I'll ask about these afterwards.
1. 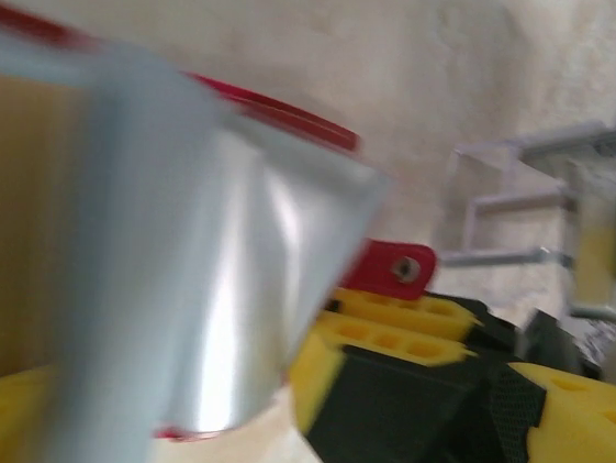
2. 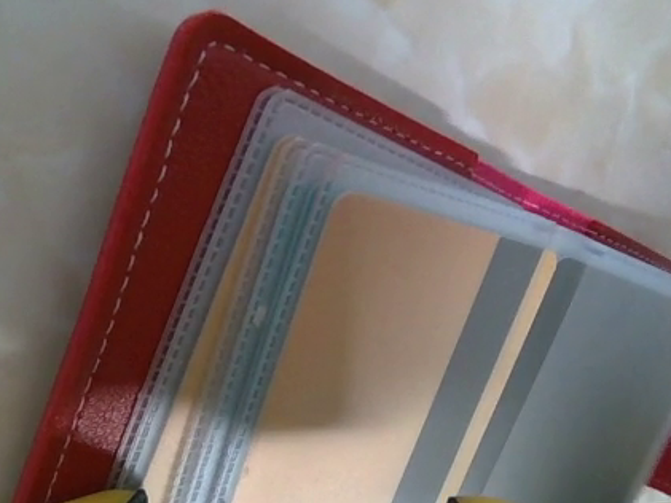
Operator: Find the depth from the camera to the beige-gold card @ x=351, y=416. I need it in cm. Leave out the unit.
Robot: 10.2
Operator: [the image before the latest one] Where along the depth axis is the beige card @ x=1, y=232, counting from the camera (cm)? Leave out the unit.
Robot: 8.7
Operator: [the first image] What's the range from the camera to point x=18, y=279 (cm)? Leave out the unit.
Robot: 9.2
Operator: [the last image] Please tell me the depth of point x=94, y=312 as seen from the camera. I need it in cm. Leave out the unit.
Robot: 7.9
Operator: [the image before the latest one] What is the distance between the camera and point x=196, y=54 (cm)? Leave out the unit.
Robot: 11.2
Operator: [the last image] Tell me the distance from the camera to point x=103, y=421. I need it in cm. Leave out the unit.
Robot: 8.2
